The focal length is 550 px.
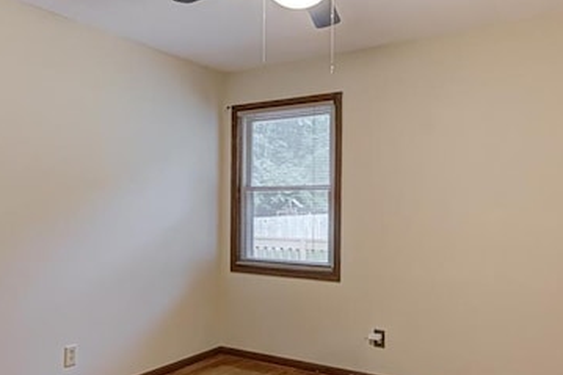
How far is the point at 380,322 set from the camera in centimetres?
396

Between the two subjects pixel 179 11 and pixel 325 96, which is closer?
pixel 179 11

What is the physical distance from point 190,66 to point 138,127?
0.80 meters

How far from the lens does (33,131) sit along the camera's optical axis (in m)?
3.13

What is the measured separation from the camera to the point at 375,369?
3956mm

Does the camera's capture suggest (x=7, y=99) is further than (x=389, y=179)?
No

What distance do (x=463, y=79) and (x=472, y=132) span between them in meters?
0.36

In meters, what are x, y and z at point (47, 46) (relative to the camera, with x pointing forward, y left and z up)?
(3.24, 1.40, 0.84)

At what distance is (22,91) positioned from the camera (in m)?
3.08

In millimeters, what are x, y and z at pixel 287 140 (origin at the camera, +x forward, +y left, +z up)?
(4526, -43, 379)

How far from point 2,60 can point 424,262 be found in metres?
2.92

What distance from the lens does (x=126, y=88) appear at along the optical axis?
3784 millimetres

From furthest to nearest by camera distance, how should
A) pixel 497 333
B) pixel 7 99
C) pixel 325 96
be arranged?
pixel 325 96 > pixel 497 333 > pixel 7 99

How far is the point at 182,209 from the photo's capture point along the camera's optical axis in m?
4.29

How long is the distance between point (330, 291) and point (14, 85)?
258 cm

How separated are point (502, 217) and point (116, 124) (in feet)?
8.51

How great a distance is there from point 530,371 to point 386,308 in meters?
0.97

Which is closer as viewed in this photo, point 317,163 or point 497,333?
point 497,333

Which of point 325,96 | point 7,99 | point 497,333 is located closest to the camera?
point 7,99

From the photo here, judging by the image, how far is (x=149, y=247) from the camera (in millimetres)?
3961

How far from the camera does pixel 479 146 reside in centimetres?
366

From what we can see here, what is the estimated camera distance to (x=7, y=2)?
3.02m

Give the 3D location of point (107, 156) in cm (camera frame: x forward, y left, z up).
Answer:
(362, 117, 21)
